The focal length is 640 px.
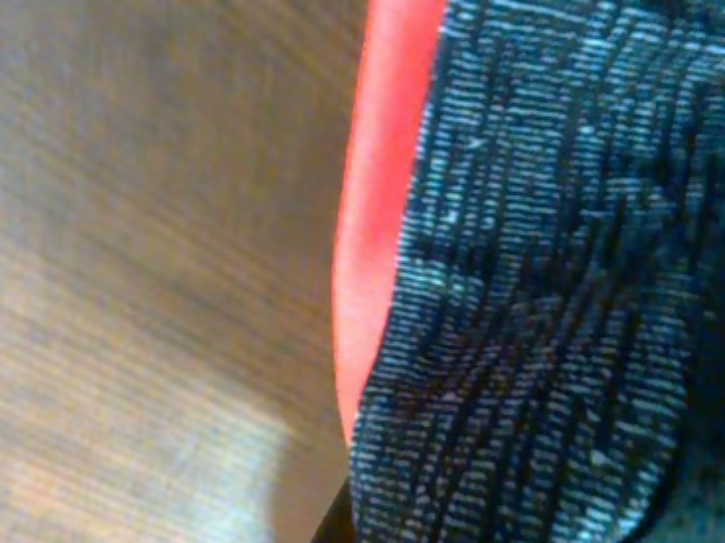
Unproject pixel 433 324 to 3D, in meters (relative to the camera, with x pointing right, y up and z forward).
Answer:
(0.008, -0.006, 0.071)

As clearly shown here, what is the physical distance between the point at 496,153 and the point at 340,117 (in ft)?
0.06

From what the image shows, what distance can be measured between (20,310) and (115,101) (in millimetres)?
28

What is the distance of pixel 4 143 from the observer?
70mm

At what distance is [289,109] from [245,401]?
0.04m

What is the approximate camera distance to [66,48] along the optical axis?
66 mm

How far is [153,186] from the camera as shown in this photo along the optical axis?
73mm

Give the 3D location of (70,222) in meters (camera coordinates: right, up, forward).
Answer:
(-0.033, 0.006, 0.074)

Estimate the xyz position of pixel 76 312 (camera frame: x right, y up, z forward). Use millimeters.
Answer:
(-34, -5, 79)

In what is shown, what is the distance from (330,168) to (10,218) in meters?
0.04

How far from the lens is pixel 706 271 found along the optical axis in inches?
2.75

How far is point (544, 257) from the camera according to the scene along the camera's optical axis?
0.227 ft

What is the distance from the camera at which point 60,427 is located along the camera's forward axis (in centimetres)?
8.6

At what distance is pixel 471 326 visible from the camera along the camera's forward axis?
0.07m

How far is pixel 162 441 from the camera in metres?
0.09

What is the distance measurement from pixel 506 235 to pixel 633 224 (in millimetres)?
14

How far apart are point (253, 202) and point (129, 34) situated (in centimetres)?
2.1

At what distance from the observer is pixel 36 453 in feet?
0.29

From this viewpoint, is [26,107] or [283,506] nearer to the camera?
[26,107]

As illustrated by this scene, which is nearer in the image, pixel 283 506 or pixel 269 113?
pixel 269 113

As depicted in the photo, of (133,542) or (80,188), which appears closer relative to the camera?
(80,188)
